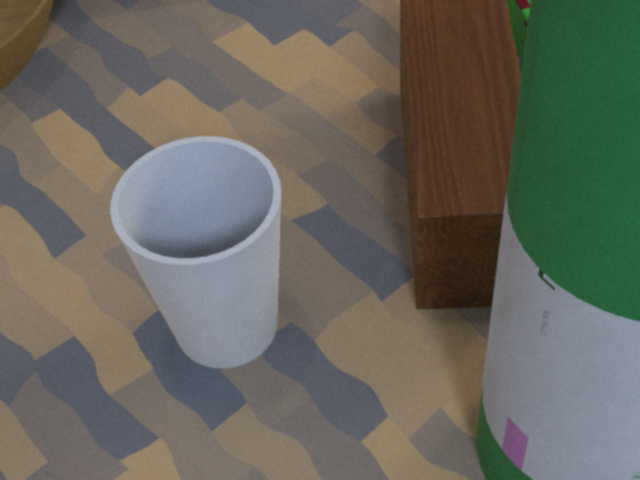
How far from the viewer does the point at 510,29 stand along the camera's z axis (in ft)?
1.583

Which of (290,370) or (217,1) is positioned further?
(217,1)

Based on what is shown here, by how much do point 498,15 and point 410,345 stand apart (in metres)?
0.172

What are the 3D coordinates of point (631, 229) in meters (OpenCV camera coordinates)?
(0.077, -0.003, 0.243)

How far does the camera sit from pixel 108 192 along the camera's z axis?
523 millimetres

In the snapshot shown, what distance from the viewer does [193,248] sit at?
453 mm

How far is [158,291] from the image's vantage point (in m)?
0.401

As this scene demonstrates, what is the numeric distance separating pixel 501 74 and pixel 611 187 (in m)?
0.236

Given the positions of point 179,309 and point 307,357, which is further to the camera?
point 307,357

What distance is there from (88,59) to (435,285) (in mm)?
275

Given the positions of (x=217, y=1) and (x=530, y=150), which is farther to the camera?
(x=217, y=1)

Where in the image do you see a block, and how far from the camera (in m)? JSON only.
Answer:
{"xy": [457, 143], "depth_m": 0.436}

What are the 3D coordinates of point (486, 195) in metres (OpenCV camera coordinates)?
(0.070, -0.019, 0.415)

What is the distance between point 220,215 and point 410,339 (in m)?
0.104

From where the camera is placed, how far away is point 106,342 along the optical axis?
462mm

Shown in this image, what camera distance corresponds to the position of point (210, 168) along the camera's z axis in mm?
424

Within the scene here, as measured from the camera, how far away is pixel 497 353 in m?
0.341

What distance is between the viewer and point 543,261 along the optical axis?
0.909 feet
